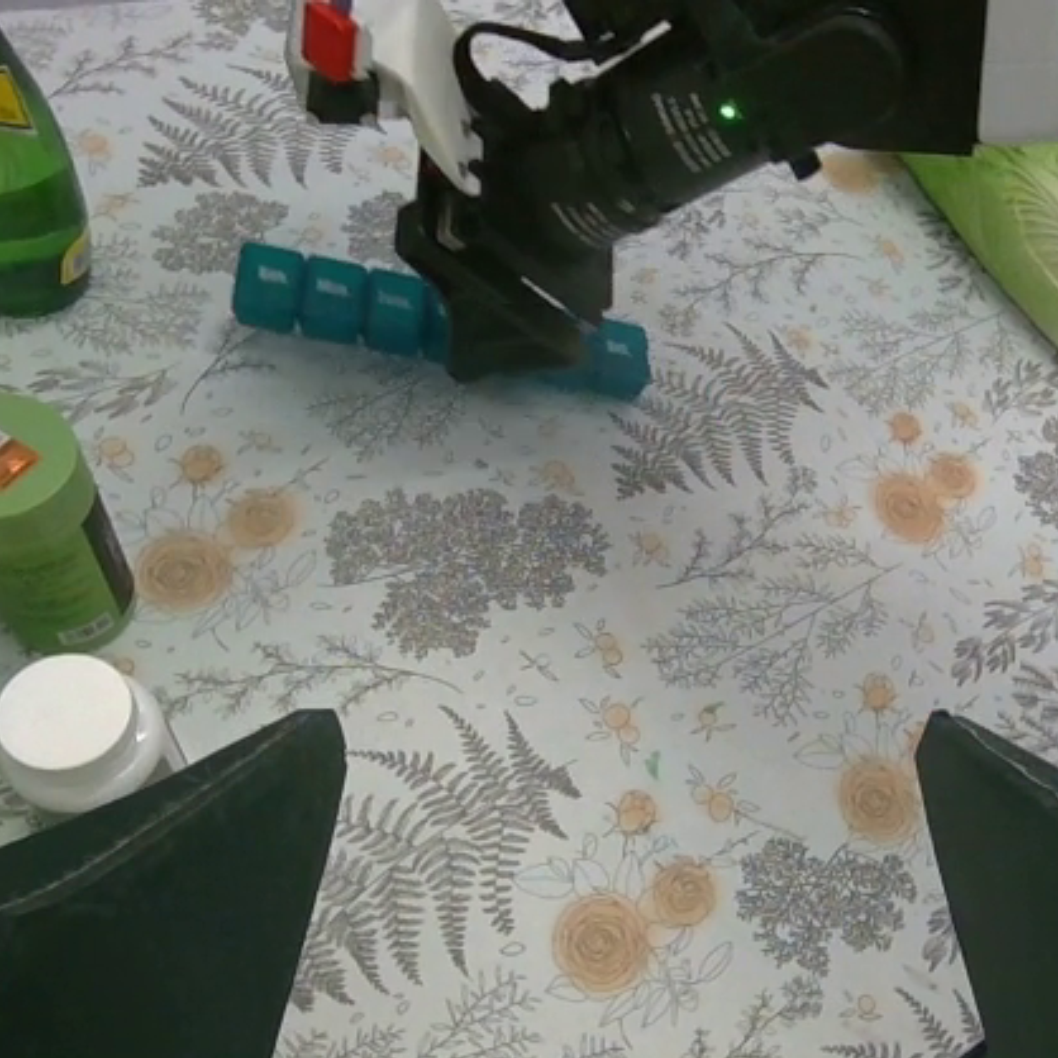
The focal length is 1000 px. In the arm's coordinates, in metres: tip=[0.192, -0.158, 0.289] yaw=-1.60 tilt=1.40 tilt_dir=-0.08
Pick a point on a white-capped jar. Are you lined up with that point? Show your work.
White-capped jar: at (82, 735)
Spot straight below the gripper: (441, 997)
Gap right in the image ≈ -0.125 m
Gap up in the image ≈ 0.058 m
Image right, in the arm's axes = (cos(yaw), sin(yaw)) = (cos(-1.60), sin(-1.60)) = (-0.029, -1.000)
Image up, in the arm's axes = (-sin(yaw), cos(yaw)) = (1.000, -0.029)
Move = gap right × image right + gap up × image up = -0.125 × (-0.029, -1.000) + 0.058 × (1.000, -0.029) = (0.062, 0.123) m
New position = tip + move = (0.192, -0.158) + (0.062, 0.123) = (0.254, -0.035) m
Length of the move = √(0.062² + 0.123²) = 0.138 m
Lined up (within 0.02 m)? 0.138 ≥ 0.02, so no
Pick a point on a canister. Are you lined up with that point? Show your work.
Canister: at (16, 520)
Spot straight below the gripper: (441, 997)
Gap right in the image ≈ -0.158 m
Gap up in the image ≈ 0.120 m
Image right, in the arm's axes = (cos(yaw), sin(yaw)) = (cos(-1.60), sin(-1.60)) = (-0.029, -1.000)
Image up, in the arm's axes = (-sin(yaw), cos(yaw)) = (1.000, -0.029)
Move = gap right × image right + gap up × image up = -0.158 × (-0.029, -1.000) + 0.120 × (1.000, -0.029) = (0.125, 0.155) m
New position = tip + move = (0.192, -0.158) + (0.125, 0.155) = (0.317, -0.003) m
Length of the move = √(0.125² + 0.155²) = 0.199 m
Lined up (within 0.02 m)? 0.199 ≥ 0.02, so no
